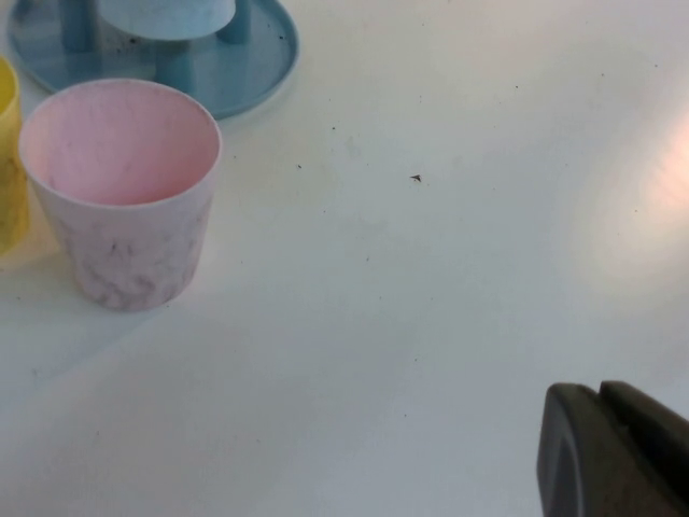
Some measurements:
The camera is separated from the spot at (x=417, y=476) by 30.1 cm.
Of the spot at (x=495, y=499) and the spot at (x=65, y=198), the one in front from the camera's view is the spot at (x=65, y=198).
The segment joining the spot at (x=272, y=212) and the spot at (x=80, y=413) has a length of 15.3 cm.
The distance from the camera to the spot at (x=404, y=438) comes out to 31.0 cm.
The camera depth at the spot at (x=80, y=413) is 28.8 cm.
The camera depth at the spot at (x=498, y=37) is 54.8 cm.
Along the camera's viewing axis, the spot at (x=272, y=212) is 38.1 cm out.
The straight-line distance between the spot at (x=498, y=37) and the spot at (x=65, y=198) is 41.7 cm.
